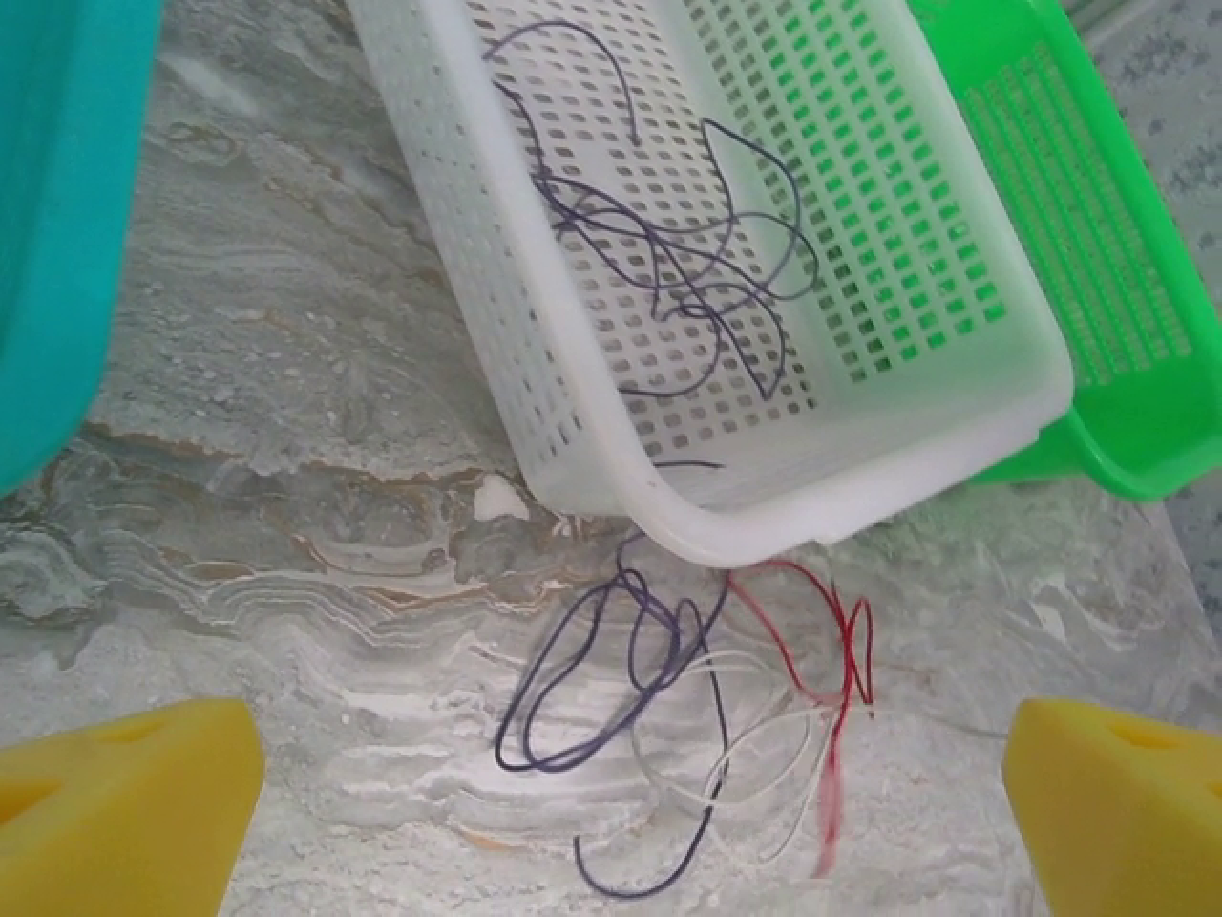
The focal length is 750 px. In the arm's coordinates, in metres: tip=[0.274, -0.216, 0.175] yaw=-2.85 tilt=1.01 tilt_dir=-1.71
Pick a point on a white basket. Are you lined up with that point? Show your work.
White basket: at (927, 358)
Where the gripper would land, going straight down: (326, 774)
Offset right in the image ≈ 0.237 m
Offset up in the image ≈ 0.188 m
Image right, in the arm's axes = (cos(yaw), sin(yaw)) = (cos(-2.85), sin(-2.85)) = (-0.958, -0.287)
Image up, in the arm's axes = (-sin(yaw), cos(yaw)) = (0.287, -0.958)
Move = offset right × image right + offset up × image up = 0.237 × (-0.958, -0.287) + 0.188 × (0.287, -0.958) = (-0.173, -0.248) m
Target = tip + move = (0.274, -0.216) + (-0.173, -0.248) = (0.101, -0.464) m
Distance to move = √((-0.173)² + (-0.248)²) = 0.302 m
Lined up (within 0.02 m)? 0.302 ≥ 0.02, so no
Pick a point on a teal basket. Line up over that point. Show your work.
Teal basket: at (73, 56)
Where the gripper would land, going straight down: (326, 774)
Offset right in the image ≈ -0.088 m
Offset up in the image ≈ 0.116 m
Image right, in the arm's axes = (cos(yaw), sin(yaw)) = (cos(-2.85), sin(-2.85)) = (-0.958, -0.287)
Image up, in the arm's axes = (-sin(yaw), cos(yaw)) = (0.287, -0.958)
Move = offset right × image right + offset up × image up = -0.088 × (-0.958, -0.287) + 0.116 × (0.287, -0.958) = (0.118, -0.086) m
Target = tip + move = (0.274, -0.216) + (0.118, -0.086) = (0.392, -0.302) m
Distance to move = √(0.118² + (-0.086)²) = 0.146 m
Lined up to begin with (within 0.02 m)? 0.146 ≥ 0.02, so no
